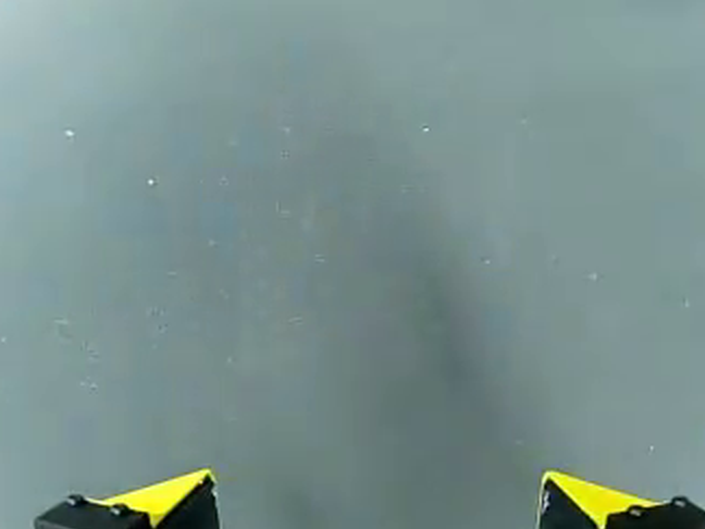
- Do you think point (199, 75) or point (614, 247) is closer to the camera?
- Point (614, 247)
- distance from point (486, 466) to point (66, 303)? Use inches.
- Roughly 8.8 in
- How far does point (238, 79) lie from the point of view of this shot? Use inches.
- Roughly 9.3 in
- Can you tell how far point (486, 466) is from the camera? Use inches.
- Roughly 7.1 in
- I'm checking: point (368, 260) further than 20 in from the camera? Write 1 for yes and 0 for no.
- 0
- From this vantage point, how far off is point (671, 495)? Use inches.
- Roughly 6.6 in
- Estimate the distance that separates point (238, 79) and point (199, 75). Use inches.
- Roughly 1.0 in
